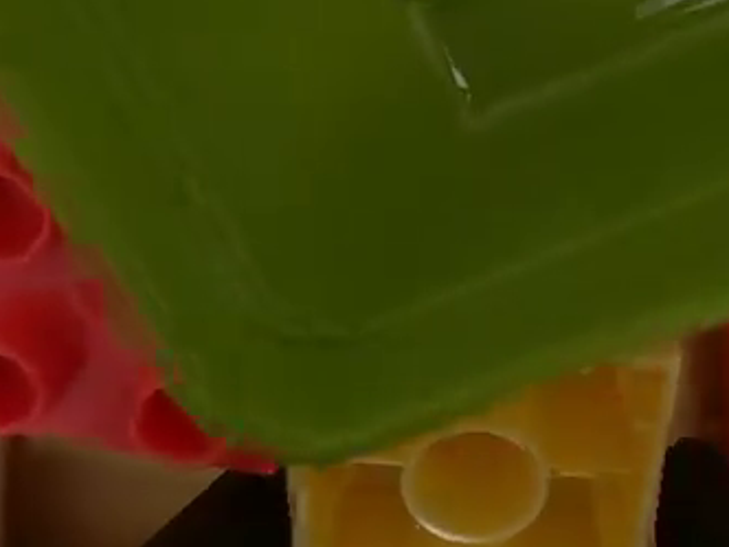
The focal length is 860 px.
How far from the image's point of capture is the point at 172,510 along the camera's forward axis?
11.2 centimetres

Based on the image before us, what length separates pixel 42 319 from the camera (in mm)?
83

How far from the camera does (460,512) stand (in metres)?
0.07

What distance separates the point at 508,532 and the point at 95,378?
0.04 m

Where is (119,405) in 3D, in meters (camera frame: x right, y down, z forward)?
(-0.023, 0.012, 0.086)

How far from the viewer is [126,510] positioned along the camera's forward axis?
0.371ft

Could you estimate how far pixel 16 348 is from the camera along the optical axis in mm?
82

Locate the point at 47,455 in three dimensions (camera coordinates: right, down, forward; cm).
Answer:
(-3.8, 2.2, 11.1)

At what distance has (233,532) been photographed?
7.9 centimetres

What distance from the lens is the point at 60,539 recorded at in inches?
4.56

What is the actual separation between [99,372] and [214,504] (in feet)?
0.05

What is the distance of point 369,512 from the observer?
79mm

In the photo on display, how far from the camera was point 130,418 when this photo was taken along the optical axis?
0.281 ft

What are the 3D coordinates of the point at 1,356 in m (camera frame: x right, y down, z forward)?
(-0.034, 0.008, 0.086)
